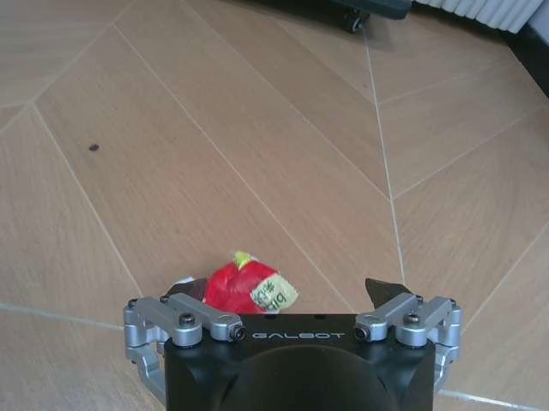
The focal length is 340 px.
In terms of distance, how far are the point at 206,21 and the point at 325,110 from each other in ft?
0.834

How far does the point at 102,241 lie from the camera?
0.907 feet

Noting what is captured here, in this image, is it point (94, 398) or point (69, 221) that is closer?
point (94, 398)

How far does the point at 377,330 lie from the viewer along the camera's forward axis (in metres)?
0.121

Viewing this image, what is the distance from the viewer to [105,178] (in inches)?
12.33

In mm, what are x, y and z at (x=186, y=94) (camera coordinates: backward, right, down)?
(-419, -105, -142)

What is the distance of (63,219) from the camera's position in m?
0.279

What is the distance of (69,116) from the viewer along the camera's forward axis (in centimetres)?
34.7

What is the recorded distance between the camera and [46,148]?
316 millimetres

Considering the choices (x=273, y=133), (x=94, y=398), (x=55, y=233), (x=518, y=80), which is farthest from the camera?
(x=518, y=80)

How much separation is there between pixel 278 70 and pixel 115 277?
0.386m

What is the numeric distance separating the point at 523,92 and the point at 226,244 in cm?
78.0

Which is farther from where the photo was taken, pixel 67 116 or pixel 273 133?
pixel 273 133

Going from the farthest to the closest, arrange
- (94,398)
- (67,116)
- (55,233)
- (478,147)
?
(478,147) → (67,116) → (55,233) → (94,398)

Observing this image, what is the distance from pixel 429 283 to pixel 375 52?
48.5 cm

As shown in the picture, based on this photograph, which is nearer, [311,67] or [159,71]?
[159,71]

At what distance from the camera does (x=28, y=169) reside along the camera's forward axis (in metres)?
0.298

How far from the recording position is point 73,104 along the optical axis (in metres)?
0.360

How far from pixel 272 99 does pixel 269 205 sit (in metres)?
0.185

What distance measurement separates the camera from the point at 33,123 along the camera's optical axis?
33.0 cm

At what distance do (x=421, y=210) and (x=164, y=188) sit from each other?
11.64 inches

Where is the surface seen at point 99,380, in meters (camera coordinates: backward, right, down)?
(-0.219, -0.112, 0.114)

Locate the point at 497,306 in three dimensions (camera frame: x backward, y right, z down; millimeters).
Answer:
(-344, 235, 102)
